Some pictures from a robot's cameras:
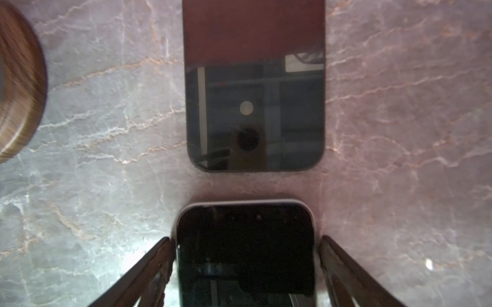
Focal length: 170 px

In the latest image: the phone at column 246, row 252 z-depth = 88 millimetres
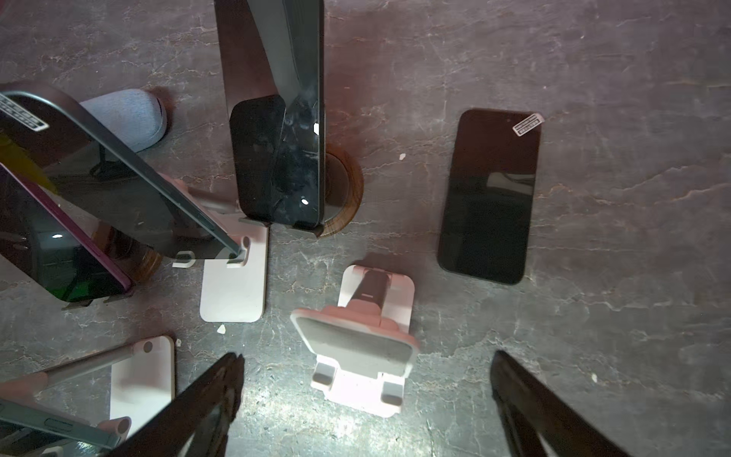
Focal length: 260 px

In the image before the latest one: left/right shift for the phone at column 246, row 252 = 3 millimetres right
